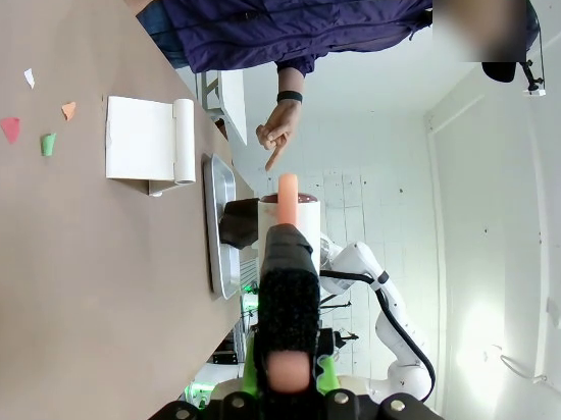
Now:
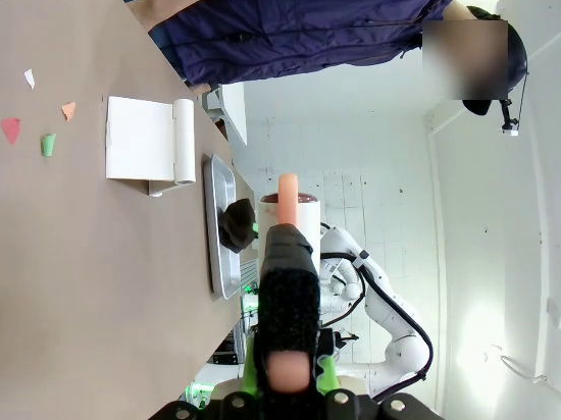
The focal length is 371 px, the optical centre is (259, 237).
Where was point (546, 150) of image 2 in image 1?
[546, 149]
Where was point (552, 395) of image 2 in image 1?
[552, 395]
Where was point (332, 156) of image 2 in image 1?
[331, 155]
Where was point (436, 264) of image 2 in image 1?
[435, 264]
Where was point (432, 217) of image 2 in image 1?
[432, 217]
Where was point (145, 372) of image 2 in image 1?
[144, 372]
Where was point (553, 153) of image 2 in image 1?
[553, 153]
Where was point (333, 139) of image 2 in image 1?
[332, 138]
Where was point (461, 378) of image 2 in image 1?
[461, 378]
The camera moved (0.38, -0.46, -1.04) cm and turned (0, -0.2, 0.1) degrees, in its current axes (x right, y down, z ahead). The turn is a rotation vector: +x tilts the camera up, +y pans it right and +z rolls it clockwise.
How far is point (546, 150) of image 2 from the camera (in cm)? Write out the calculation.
In image 1: (546, 149)
Lens distortion: too large to triangulate
Depth by eye ≈ 183.4 cm
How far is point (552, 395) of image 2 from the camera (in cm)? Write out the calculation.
In image 1: (552, 395)
Lens distortion: too large to triangulate
Depth by eye ≈ 169.6 cm
